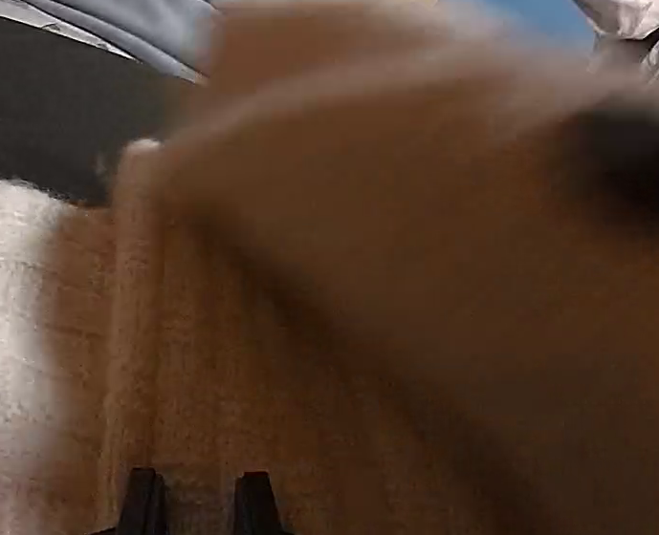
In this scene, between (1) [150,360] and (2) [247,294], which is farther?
(2) [247,294]

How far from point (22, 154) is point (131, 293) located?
0.092 metres

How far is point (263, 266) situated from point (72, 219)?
6.9 cm

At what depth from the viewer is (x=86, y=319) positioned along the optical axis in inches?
6.15

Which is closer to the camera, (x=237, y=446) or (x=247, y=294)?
(x=237, y=446)

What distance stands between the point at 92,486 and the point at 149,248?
82 millimetres

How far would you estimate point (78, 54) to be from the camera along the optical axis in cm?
32.5

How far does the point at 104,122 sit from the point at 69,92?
3.2 centimetres

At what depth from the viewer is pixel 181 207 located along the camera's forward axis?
0.196 m

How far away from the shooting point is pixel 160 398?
0.450ft

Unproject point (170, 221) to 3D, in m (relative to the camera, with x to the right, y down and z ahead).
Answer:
(-0.052, -0.016, 0.191)

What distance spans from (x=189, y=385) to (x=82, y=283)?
0.170ft

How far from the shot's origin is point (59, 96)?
0.262m

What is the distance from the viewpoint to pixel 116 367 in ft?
0.469

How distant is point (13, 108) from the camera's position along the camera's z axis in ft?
0.758

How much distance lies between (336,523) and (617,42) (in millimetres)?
1469

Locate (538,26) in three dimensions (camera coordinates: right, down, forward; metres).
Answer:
(0.429, -0.472, 1.037)

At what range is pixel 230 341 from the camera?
0.159 m

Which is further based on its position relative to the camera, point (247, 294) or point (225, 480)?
point (247, 294)

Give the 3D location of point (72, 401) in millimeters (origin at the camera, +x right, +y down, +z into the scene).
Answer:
(-63, 33, 133)

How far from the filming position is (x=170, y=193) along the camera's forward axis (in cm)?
19.8
